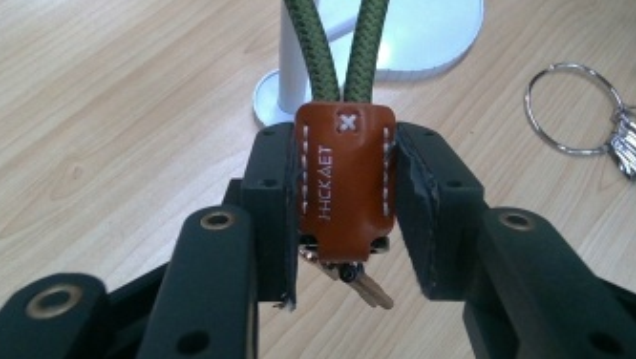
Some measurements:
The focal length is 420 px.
how far away is the brown leather fob located at (344, 174) from the camera in this shot
The depth is 10.1 cm.
How far into the scene is the spot at (321, 306), counting from the camera?
28.6 cm.
Could you estimate how far the spot at (81, 100) is from the camera?
It's about 30.9 cm away.
Range to the spot at (251, 274)?
Somewhere near 6.6 cm.
What is the distance between the camera and the spot at (256, 178)?
About 8.2 cm.
